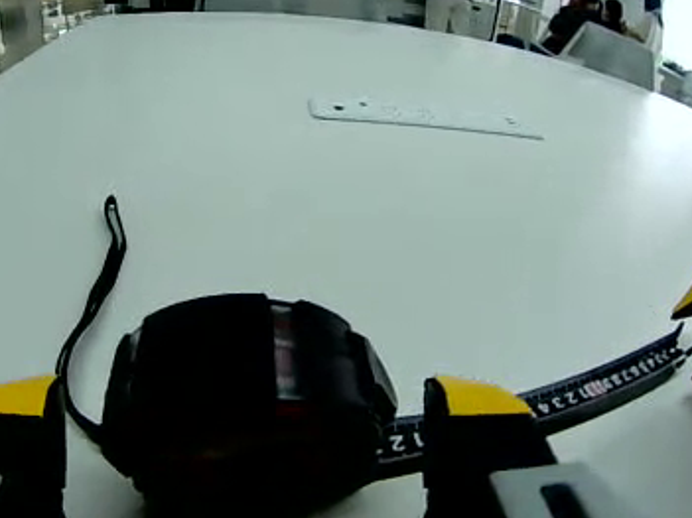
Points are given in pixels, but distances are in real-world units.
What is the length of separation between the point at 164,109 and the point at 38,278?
244 mm

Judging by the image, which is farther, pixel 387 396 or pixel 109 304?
pixel 109 304

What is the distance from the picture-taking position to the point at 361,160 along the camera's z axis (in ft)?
1.132

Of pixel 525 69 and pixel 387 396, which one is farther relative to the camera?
pixel 525 69

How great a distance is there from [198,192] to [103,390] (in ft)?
0.530

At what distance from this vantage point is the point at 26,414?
0.231 feet

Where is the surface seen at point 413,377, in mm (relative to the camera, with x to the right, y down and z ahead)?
(34, 58, 196)

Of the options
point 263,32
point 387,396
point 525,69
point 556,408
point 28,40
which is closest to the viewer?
point 387,396

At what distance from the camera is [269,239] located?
0.252 m

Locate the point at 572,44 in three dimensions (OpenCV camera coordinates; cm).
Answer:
(164.7, -134.9, 228.3)

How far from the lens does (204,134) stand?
336 millimetres

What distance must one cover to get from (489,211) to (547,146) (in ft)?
0.691

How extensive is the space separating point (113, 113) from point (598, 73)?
52.49 inches

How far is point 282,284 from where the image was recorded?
8.93 inches

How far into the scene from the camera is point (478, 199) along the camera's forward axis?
329 mm

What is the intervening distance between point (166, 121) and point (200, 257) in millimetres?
192

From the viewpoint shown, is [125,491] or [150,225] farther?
[150,225]

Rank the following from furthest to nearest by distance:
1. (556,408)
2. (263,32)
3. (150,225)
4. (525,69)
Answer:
(525,69), (263,32), (150,225), (556,408)

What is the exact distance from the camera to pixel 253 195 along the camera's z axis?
11.13 inches

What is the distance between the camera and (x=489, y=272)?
0.263 meters

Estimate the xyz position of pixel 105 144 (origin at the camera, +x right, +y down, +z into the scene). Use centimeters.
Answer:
(-20.2, -9.4, 30.1)

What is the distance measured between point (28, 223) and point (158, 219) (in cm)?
9.3

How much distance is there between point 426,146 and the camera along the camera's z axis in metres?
0.388
